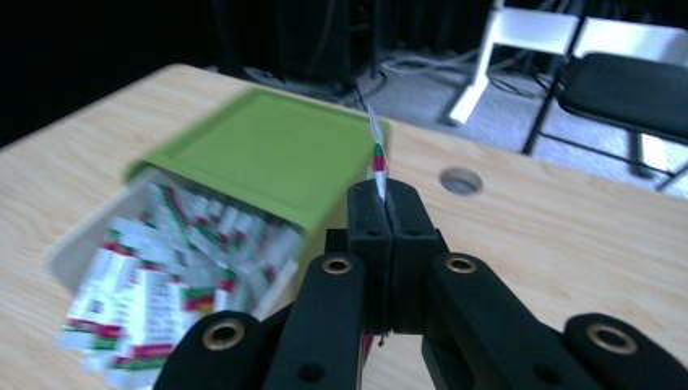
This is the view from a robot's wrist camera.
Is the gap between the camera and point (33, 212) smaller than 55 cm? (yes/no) Yes
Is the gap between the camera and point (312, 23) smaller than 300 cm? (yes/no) Yes
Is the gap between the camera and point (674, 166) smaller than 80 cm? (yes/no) No
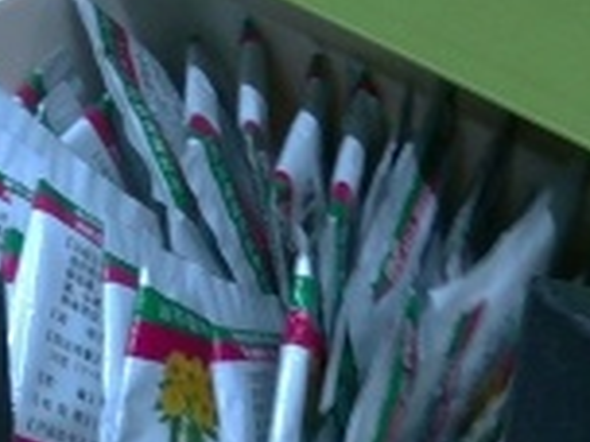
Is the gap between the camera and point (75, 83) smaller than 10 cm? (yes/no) No
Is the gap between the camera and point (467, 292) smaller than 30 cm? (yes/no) Yes
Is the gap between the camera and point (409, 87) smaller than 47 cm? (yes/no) Yes
